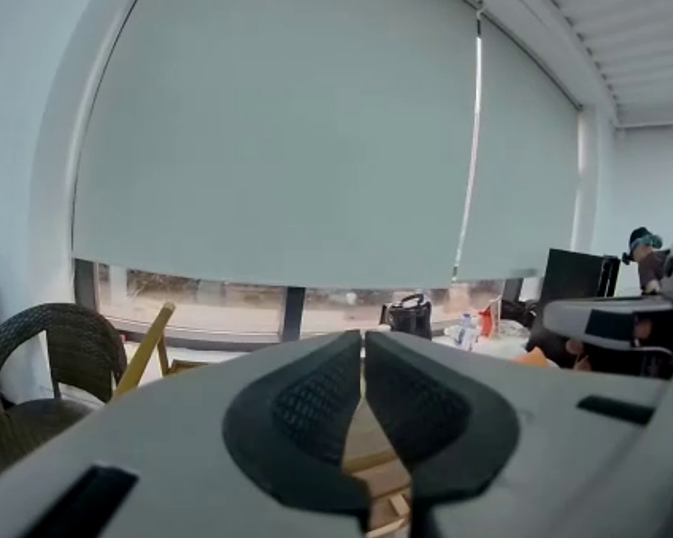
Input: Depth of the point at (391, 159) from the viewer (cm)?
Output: approx. 95.3 cm
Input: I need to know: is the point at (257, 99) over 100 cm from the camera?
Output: nope
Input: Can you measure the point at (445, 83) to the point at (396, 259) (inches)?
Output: approx. 38.2 in
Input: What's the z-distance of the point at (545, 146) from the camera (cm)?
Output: approx. 136.1 cm
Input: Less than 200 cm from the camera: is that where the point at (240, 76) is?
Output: yep
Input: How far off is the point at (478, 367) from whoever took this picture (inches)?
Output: approx. 3.0 in
